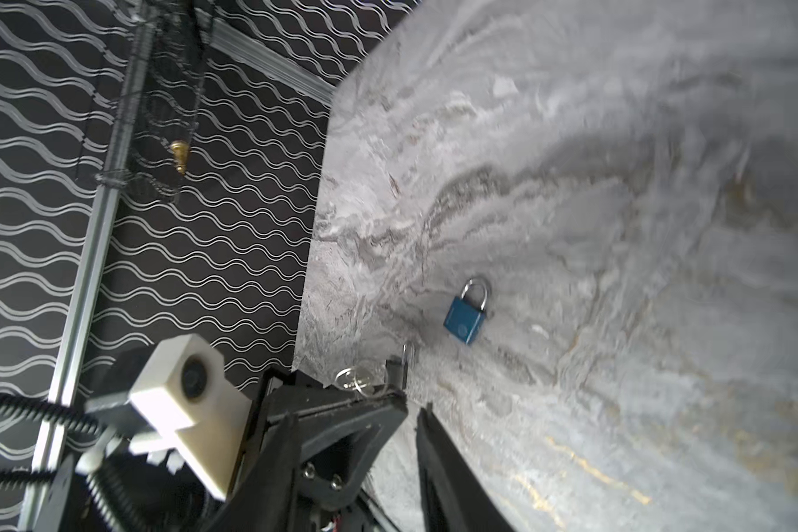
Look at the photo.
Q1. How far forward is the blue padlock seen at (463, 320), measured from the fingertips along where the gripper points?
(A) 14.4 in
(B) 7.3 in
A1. B

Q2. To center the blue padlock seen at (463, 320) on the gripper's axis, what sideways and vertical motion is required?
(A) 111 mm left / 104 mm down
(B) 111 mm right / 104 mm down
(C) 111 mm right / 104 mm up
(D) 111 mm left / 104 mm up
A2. B

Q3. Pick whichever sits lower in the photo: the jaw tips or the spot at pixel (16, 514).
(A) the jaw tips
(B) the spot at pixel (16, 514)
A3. B

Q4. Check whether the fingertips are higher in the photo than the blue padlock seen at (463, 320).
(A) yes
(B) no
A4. B

